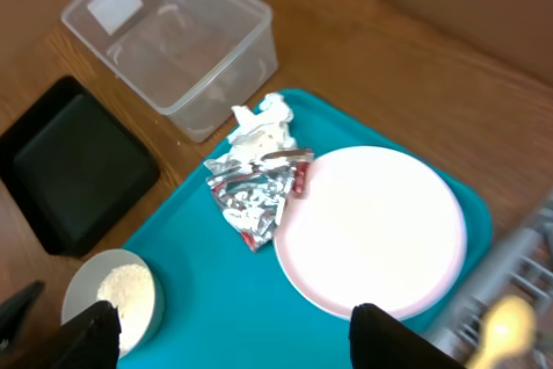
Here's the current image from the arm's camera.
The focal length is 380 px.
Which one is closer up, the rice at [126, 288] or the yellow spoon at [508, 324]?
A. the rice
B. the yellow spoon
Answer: B
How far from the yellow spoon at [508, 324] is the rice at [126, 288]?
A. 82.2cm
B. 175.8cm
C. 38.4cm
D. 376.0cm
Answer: C
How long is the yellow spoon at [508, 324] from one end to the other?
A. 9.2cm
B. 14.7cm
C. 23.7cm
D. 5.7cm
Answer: D
